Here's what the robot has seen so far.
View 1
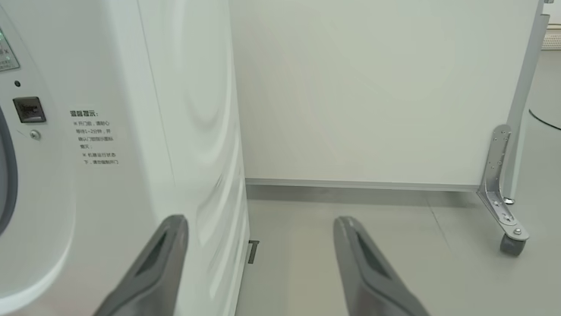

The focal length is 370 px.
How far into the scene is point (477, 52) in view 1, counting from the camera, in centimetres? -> 77.3 cm
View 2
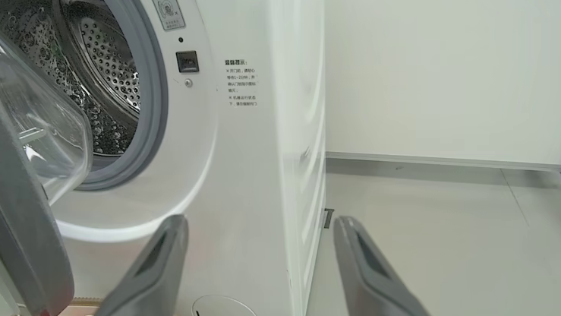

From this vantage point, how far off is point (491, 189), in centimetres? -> 95.7 cm
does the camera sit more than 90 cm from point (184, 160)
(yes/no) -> no
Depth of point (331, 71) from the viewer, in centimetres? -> 90.8 cm
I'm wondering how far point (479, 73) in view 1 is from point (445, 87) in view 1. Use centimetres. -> 6.4 cm
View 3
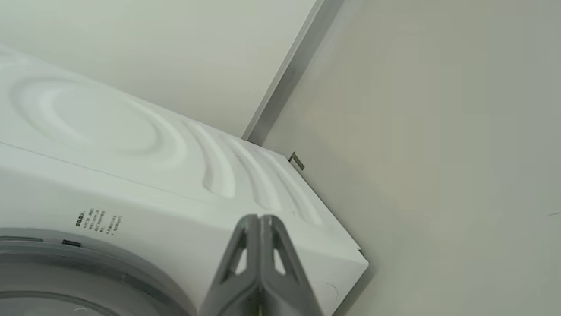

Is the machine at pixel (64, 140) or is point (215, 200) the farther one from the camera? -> point (215, 200)
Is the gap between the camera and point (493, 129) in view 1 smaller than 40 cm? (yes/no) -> no
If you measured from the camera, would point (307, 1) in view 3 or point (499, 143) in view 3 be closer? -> point (499, 143) in view 3
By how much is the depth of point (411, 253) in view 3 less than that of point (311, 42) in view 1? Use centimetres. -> 21.0 cm
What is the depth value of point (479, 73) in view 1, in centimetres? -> 79.2 cm
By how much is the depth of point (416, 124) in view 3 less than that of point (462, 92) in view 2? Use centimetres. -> 20.5 cm
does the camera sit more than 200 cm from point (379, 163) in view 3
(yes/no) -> no
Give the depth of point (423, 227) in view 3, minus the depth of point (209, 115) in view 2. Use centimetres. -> 18.3 cm
